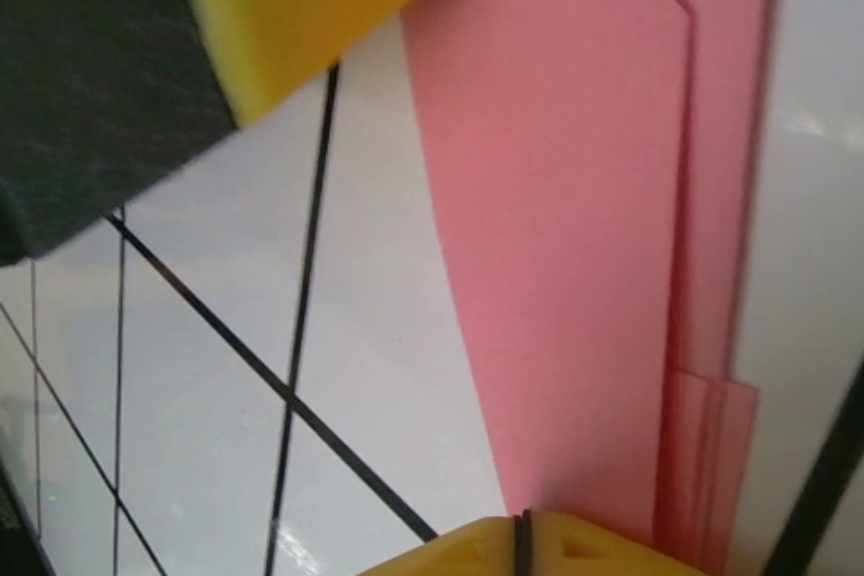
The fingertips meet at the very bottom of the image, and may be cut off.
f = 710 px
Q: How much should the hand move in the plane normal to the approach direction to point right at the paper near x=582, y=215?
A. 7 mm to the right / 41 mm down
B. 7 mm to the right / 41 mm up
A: B. 7 mm to the right / 41 mm up
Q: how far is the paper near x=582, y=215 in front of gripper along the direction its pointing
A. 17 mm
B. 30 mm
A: A. 17 mm
